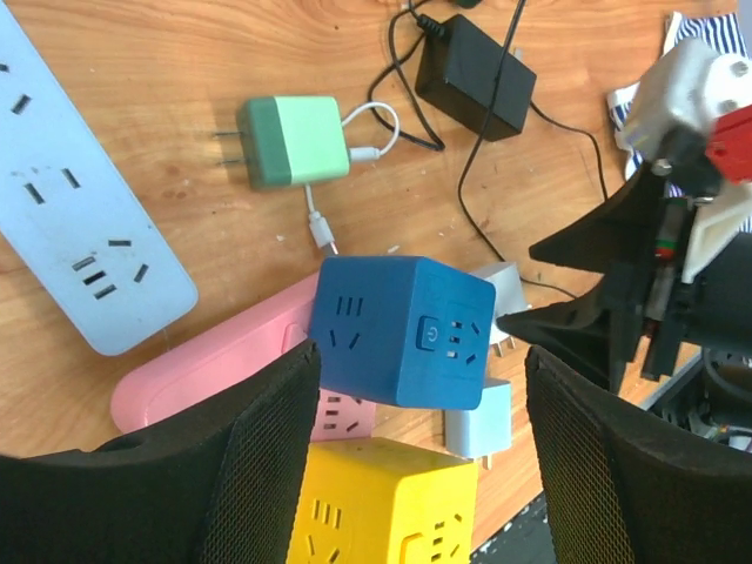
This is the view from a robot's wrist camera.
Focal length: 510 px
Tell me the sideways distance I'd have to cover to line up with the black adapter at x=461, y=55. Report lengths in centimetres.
Best guess: 1.9 centimetres to the right.
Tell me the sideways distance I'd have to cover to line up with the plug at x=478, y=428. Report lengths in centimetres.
Best guess: 3.3 centimetres to the right.
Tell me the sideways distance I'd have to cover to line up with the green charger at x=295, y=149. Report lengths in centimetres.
Best guess: 6.2 centimetres to the left.
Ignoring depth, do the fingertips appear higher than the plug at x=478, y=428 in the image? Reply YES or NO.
YES.
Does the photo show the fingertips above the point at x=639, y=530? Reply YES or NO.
YES.
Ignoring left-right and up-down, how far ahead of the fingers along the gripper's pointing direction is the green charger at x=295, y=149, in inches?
Estimated 4.7 inches.
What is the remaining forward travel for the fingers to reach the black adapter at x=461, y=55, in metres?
I'd say 0.214 metres.
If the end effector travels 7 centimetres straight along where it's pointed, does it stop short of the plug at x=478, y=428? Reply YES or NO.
NO
